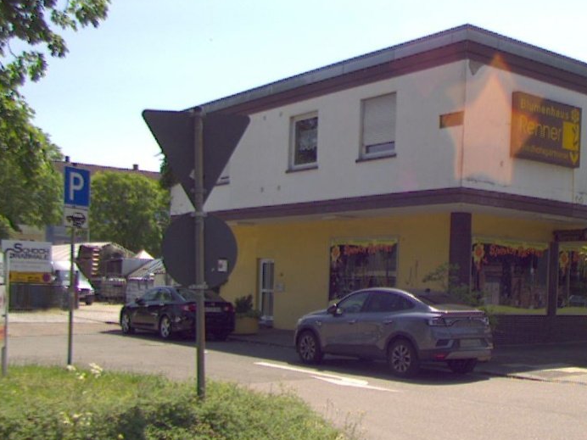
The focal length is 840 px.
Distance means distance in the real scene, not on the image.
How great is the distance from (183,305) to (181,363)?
583 cm

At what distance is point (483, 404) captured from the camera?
11.3m

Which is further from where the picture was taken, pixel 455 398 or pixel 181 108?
pixel 455 398

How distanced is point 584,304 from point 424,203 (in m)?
7.14

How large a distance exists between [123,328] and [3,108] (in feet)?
40.8

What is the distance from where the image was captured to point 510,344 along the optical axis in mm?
21390

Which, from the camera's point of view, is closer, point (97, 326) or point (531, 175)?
point (531, 175)

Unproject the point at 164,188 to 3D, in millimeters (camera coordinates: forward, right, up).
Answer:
(29448, -4306, 987)

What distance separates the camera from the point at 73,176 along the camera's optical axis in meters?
14.0

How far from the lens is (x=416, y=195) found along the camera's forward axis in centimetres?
1929

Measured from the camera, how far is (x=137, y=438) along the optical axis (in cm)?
573

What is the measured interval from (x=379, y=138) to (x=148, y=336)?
339 inches

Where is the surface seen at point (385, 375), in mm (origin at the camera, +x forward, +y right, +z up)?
(14818, 1651, -2676)

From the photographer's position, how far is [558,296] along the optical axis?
2405cm

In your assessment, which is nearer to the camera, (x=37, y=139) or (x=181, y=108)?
(x=181, y=108)

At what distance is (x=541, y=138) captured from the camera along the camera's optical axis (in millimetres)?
19210

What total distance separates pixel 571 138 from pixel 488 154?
278 cm

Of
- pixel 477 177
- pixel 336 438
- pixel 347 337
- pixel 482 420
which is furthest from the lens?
pixel 477 177

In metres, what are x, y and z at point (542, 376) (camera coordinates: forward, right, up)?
(14.83, 4.56, -2.73)

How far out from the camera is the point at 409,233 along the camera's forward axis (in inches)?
877

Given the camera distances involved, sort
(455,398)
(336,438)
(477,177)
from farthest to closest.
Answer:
1. (477,177)
2. (455,398)
3. (336,438)

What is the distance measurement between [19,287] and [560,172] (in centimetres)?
2403

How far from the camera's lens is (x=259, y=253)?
28431mm
